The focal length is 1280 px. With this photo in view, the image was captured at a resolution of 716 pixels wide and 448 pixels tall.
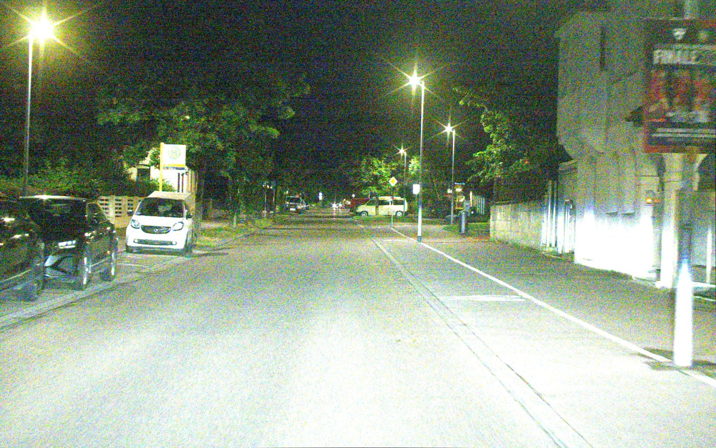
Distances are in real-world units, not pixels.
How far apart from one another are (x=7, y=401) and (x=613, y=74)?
20605mm

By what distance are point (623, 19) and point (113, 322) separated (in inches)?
630

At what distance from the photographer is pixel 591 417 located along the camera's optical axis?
8834mm

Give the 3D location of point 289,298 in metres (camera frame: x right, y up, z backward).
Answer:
(-1.02, -1.21, -19.79)

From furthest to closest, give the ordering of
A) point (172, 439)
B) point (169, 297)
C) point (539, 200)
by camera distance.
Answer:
1. point (539, 200)
2. point (169, 297)
3. point (172, 439)

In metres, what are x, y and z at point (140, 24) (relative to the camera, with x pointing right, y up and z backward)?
(-7.42, 6.69, -44.07)

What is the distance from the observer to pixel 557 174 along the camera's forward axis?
121ft

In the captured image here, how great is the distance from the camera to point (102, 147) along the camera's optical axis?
4883cm

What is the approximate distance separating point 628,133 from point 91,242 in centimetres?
1180

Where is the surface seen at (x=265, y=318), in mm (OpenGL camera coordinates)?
(-1154, -1255, -16302)

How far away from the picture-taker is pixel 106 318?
15885mm

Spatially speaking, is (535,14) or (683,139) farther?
(535,14)

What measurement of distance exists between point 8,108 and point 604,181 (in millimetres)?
24089

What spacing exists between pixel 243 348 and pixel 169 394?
10.4 feet

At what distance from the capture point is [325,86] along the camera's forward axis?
46722mm

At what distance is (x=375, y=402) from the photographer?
31.8 ft

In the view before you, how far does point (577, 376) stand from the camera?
10.8 metres

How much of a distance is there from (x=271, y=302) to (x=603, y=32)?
1231cm

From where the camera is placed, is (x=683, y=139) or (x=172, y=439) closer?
(x=172, y=439)

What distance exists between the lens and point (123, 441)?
7998 mm

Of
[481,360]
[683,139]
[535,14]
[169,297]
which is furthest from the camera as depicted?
[535,14]

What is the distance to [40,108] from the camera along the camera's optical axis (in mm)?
45594
